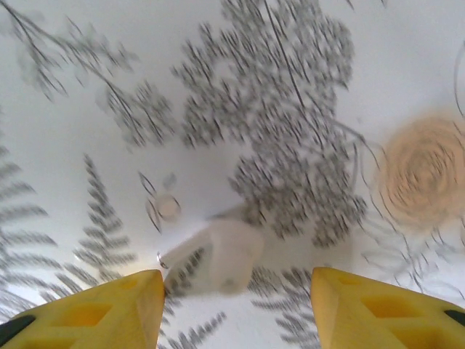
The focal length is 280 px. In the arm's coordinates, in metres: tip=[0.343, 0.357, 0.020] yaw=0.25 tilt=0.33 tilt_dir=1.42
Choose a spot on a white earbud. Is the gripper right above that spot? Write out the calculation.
White earbud: pixel (237, 243)
Going straight down, the gripper lands at: (236, 276)
Gap right in the picture: about 0.001 m
Gap up in the picture: about 0.012 m
Picture right, in the arm's axes = (cos(yaw), sin(yaw)) = (cos(0.25), sin(0.25)) = (0.969, 0.247)
Picture up, in the arm's axes = (-sin(yaw), cos(yaw)) = (-0.247, 0.969)
Move = gap right * picture right + gap up * picture up = 0.001 * (0.969, 0.247) + 0.012 * (-0.247, 0.969) = (-0.002, 0.012) m
Goal = tip + move = (0.343, 0.357) + (-0.002, 0.012) = (0.341, 0.369) m
Distance to move = sqrt((-0.002)^2 + 0.012^2) = 0.012 m
Lined up (within 0.02 m)? 0.012 < 0.02, so yes
